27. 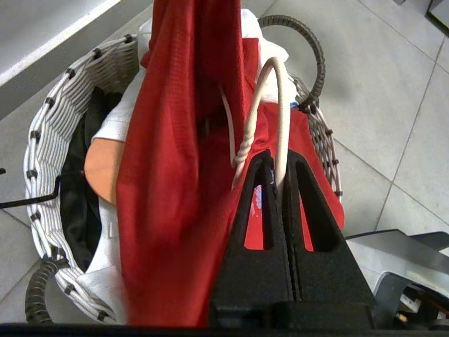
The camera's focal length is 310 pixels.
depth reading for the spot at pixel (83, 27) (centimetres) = 68.3
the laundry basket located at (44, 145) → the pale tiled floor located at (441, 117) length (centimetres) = 116.2
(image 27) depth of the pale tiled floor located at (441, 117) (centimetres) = 99.4
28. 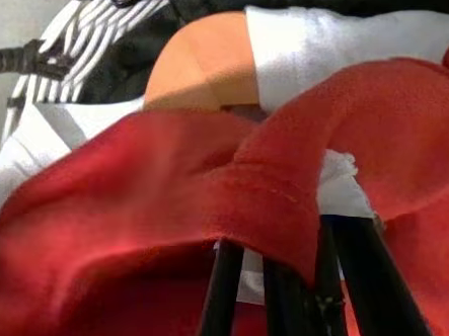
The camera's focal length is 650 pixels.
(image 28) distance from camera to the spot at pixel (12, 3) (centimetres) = 76.1
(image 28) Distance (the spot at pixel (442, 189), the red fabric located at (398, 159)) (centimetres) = 1.2
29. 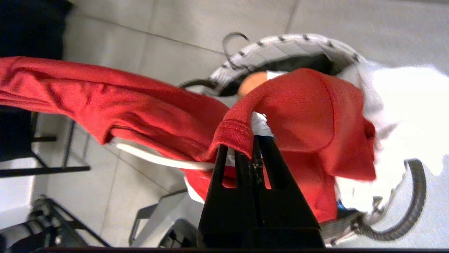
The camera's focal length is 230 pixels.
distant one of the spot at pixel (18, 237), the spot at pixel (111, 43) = spot at pixel (111, 43)
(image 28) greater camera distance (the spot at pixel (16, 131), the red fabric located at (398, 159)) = spot at pixel (16, 131)
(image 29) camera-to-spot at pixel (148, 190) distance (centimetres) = 102.9
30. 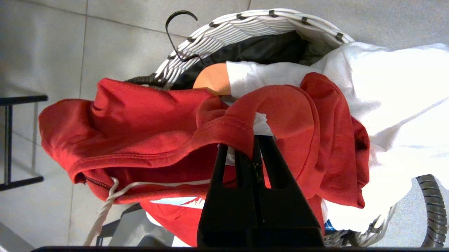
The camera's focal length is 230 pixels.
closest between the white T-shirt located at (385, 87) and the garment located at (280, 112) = garment
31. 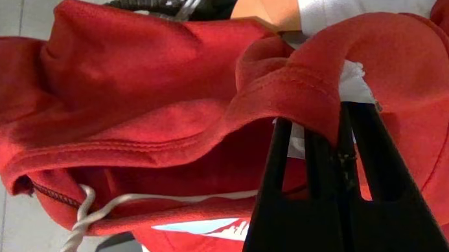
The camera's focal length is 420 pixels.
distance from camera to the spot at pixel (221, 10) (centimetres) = 36.9
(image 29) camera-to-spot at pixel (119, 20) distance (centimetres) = 109.1
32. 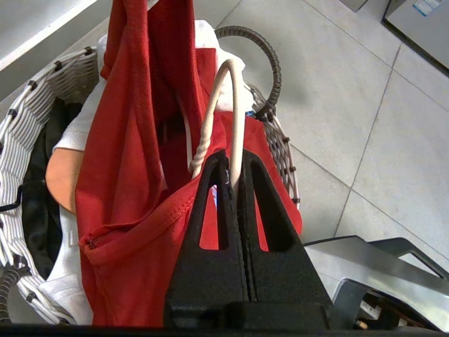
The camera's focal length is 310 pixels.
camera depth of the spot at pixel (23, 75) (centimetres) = 66.1
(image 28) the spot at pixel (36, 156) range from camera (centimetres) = 35.9
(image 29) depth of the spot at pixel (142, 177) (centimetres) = 104.8
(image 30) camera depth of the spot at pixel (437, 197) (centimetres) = 18.8
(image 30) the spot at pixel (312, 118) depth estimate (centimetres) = 15.1
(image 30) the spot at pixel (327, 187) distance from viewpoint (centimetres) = 19.0
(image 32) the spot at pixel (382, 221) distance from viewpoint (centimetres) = 90.9
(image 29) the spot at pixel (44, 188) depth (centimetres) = 152.2
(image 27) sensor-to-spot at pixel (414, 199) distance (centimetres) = 84.5
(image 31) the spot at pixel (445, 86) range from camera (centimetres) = 13.3
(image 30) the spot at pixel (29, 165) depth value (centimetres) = 111.2
